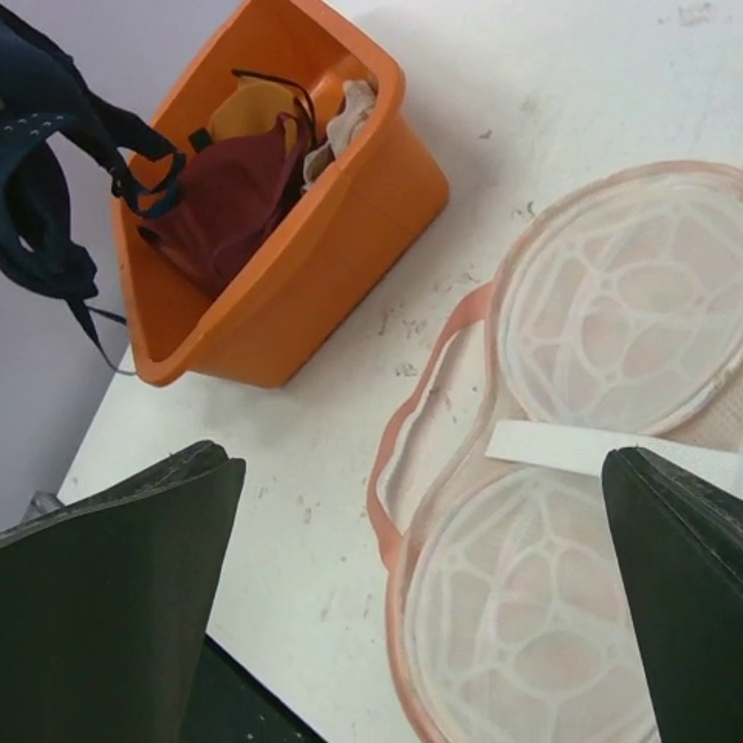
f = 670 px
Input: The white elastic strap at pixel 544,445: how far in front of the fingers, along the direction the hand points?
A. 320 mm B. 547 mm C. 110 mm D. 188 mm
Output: C
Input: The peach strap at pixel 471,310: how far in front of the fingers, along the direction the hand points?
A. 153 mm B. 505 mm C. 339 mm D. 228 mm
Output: D
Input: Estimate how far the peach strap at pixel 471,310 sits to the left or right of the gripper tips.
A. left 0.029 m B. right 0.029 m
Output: B
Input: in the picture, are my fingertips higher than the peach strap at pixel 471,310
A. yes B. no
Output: B
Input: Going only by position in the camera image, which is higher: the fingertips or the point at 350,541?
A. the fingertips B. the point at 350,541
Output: A
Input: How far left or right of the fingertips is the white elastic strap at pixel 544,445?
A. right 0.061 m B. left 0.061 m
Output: A
